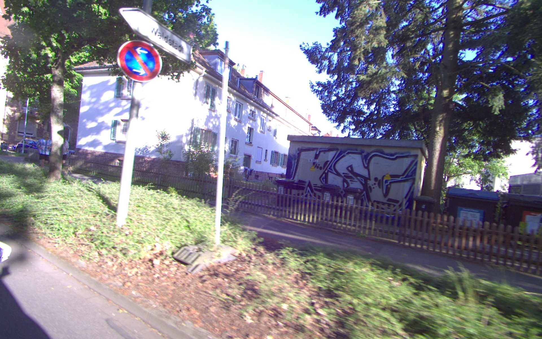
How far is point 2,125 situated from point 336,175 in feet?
137

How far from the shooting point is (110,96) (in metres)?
19.2

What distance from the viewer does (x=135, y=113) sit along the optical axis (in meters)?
18.1

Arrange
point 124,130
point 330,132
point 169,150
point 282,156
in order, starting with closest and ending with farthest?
point 169,150 < point 124,130 < point 282,156 < point 330,132

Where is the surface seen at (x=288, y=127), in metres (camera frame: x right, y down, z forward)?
(1.84, -5.47, 31.82)

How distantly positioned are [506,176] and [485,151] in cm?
2232

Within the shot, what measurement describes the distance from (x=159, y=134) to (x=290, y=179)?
8.84 meters

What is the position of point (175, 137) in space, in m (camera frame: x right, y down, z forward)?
(-5.84, -2.31, 16.77)

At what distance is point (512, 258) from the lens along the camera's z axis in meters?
6.50

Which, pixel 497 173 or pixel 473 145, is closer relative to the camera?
pixel 473 145

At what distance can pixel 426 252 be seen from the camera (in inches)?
239

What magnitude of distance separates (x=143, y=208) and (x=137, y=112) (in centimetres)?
1546

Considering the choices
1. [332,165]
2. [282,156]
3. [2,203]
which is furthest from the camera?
[282,156]

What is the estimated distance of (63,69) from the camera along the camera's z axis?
7450 mm

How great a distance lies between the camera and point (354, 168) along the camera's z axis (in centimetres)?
995

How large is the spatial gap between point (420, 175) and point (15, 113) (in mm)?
44293

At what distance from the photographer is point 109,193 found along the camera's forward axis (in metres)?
5.80

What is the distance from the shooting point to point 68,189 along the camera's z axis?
229 inches

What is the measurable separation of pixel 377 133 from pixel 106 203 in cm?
1439

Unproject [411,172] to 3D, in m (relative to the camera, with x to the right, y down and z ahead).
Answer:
(4.52, -0.14, 9.06)

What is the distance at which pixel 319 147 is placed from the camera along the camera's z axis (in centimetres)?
1072

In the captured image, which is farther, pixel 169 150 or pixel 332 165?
pixel 169 150

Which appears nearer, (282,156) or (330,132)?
(282,156)
